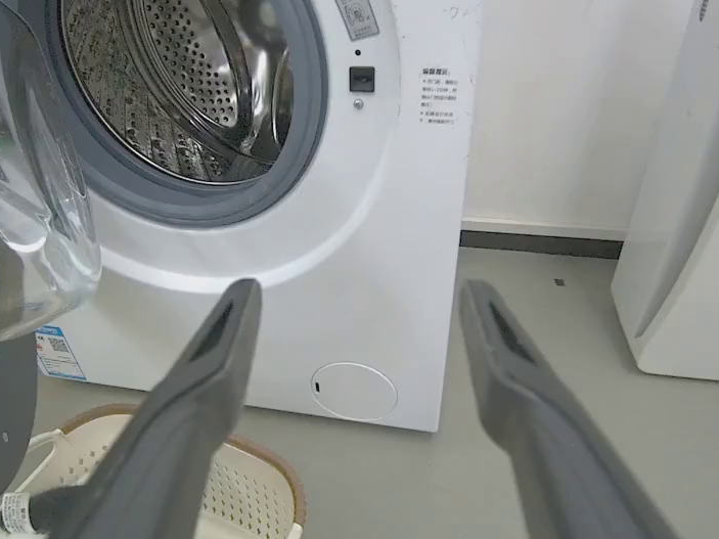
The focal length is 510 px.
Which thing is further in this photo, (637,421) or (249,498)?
(637,421)

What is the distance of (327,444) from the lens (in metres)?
0.703

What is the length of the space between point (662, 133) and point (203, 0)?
717 mm

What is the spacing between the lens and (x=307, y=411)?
0.704 metres

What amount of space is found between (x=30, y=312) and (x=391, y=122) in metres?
0.321

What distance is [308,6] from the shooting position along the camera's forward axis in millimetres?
417

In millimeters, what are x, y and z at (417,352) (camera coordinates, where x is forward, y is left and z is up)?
(596, -69, -97)

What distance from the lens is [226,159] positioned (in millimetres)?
880

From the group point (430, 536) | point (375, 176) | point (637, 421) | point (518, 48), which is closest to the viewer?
point (375, 176)

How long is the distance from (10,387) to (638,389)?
0.797 meters

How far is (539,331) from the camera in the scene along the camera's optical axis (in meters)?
0.880

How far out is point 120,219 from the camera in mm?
583

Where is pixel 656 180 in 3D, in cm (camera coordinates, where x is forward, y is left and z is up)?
(73.2, -43.2, 13.0)

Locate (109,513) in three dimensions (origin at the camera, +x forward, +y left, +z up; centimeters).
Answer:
(6.1, 3.1, -3.0)

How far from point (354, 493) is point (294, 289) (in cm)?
28.1

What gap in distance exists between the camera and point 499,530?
60.0 centimetres

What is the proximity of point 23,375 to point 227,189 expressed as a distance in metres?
0.297

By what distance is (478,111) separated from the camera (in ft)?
3.021

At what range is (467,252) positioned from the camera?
1083 millimetres

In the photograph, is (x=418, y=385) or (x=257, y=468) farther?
(x=418, y=385)

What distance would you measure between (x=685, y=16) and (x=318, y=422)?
2.745 feet

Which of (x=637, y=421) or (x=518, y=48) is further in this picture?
(x=518, y=48)

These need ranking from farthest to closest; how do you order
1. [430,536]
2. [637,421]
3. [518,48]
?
[518,48] > [637,421] > [430,536]
